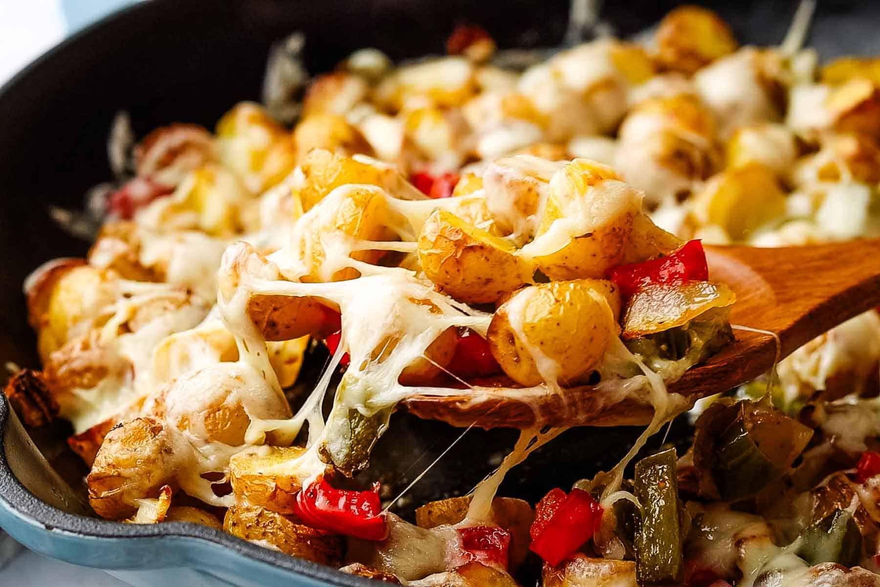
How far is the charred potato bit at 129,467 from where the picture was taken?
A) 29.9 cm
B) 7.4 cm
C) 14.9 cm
A) 29.9 cm

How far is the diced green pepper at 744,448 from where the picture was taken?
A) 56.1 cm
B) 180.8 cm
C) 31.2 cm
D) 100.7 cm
C) 31.2 cm

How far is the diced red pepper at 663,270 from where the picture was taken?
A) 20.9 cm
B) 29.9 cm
B) 29.9 cm

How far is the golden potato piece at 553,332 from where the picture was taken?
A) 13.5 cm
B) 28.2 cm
B) 28.2 cm

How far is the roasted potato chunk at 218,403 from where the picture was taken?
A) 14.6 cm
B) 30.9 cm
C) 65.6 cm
B) 30.9 cm

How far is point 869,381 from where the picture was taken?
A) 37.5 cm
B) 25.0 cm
A) 37.5 cm

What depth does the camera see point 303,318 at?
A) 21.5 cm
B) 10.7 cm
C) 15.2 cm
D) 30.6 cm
D) 30.6 cm

